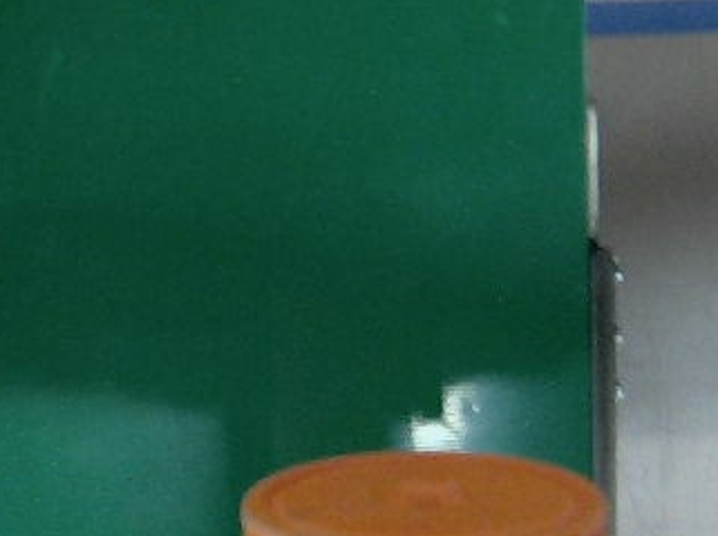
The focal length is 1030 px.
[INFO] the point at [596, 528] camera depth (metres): 0.129
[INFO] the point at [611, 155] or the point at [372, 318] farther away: point at [611, 155]
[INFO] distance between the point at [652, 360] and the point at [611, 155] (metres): 0.063
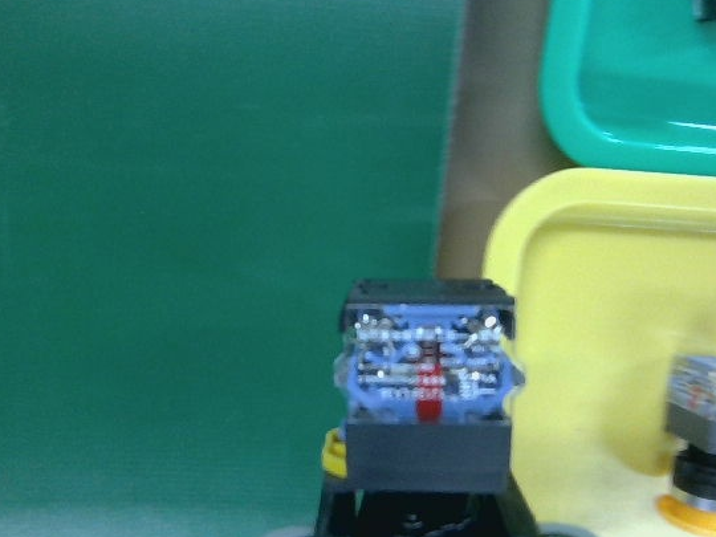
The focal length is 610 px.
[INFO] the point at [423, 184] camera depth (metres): 0.189
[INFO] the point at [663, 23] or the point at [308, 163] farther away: point at [663, 23]
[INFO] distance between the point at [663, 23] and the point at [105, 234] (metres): 0.230
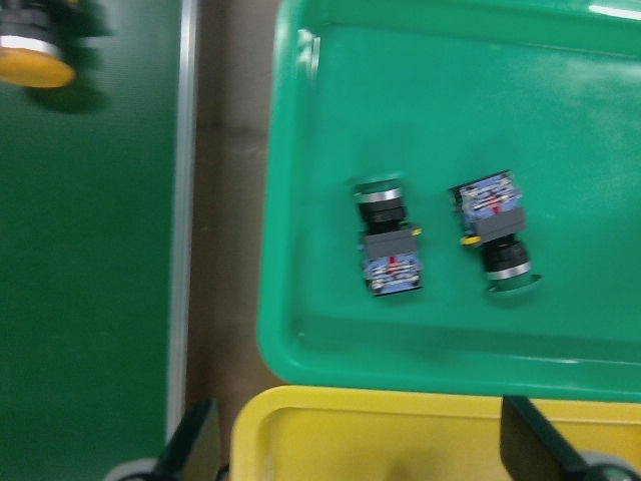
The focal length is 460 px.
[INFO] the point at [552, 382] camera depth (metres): 0.304
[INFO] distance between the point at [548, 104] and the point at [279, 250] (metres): 0.205
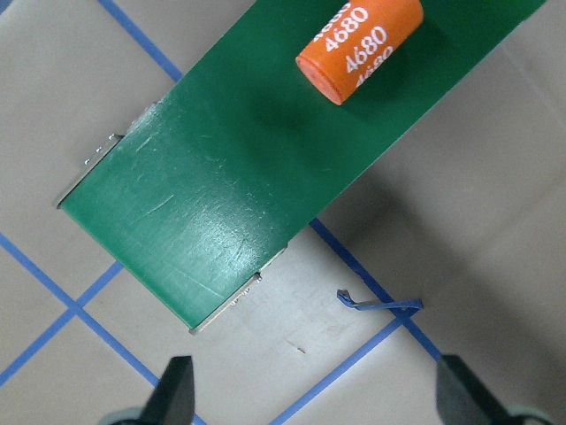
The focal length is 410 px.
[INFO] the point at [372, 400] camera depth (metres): 0.443
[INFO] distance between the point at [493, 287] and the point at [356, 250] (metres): 0.148
